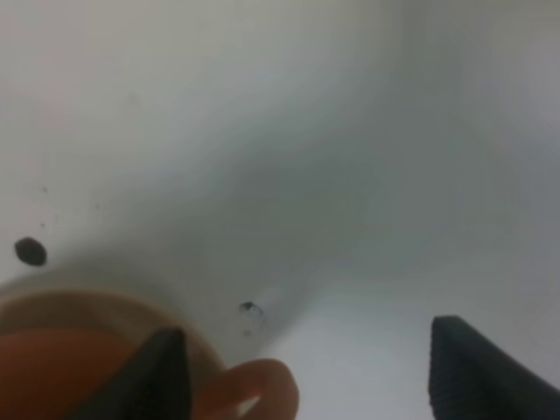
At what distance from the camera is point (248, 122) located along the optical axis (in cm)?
18.9

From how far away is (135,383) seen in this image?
0.092 m

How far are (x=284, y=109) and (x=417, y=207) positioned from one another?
0.202 ft

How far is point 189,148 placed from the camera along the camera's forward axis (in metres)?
0.185

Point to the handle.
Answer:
(263, 388)

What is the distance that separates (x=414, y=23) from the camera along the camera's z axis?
0.664 feet

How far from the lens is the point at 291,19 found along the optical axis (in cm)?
19.3

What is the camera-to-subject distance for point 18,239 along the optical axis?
174 mm

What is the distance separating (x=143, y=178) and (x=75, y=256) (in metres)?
0.034

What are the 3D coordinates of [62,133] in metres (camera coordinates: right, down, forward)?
(-0.072, -0.026, 0.178)

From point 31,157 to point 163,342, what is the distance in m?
0.100

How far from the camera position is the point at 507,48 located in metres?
0.209

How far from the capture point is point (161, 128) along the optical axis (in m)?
0.184

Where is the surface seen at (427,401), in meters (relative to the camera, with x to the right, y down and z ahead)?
(0.053, 0.070, 0.197)

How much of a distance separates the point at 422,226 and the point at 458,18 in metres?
0.081
